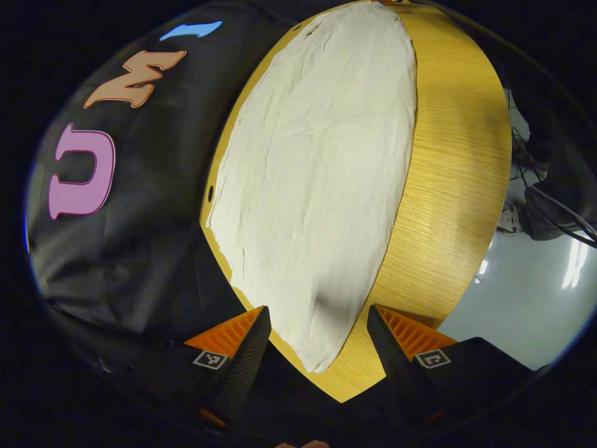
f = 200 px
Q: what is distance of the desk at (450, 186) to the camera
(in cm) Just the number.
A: 8.9
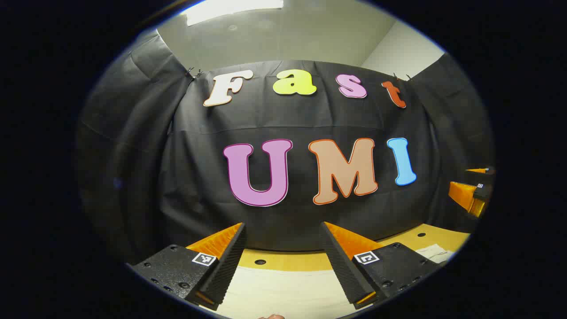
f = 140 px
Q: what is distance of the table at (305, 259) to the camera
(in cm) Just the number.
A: 49.1
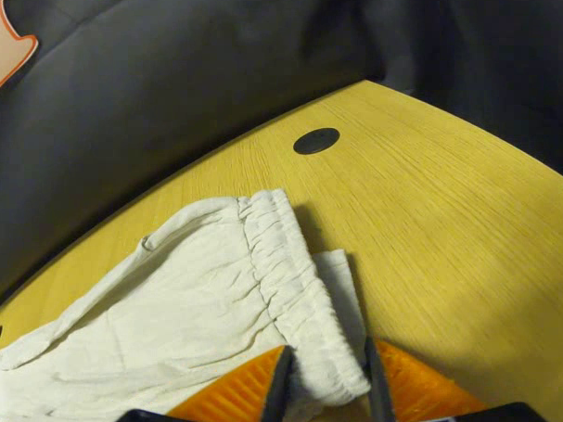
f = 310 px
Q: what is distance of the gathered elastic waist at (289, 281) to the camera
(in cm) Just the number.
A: 15.5
